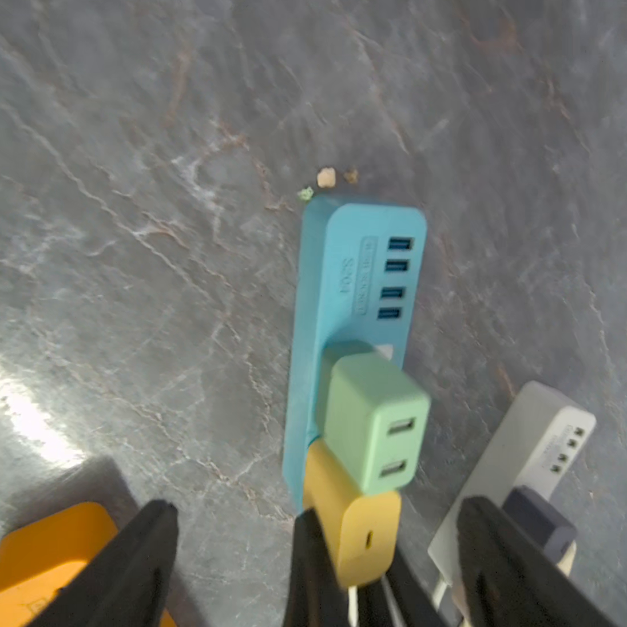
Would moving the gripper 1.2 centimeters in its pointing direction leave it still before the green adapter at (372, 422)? Yes
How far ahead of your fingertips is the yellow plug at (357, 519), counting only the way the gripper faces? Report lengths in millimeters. 21 millimeters
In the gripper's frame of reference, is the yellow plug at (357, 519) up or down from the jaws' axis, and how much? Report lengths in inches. Down by 1.2 inches
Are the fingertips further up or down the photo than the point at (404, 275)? Down
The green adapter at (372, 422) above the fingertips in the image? Yes
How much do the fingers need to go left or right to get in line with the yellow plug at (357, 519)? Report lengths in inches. Right by 0.6 inches
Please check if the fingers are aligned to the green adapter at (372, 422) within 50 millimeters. Yes
